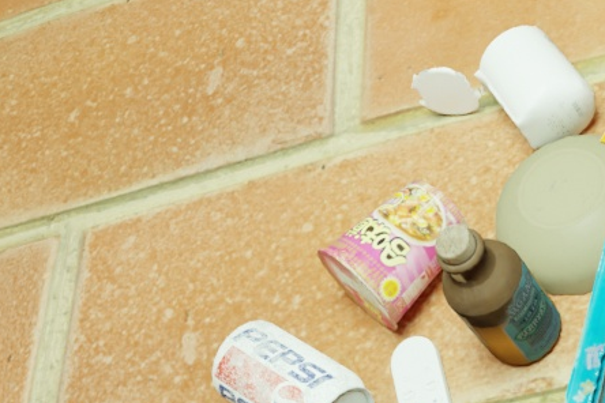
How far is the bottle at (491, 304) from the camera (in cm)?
99.4
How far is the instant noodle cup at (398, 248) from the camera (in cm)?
109.9
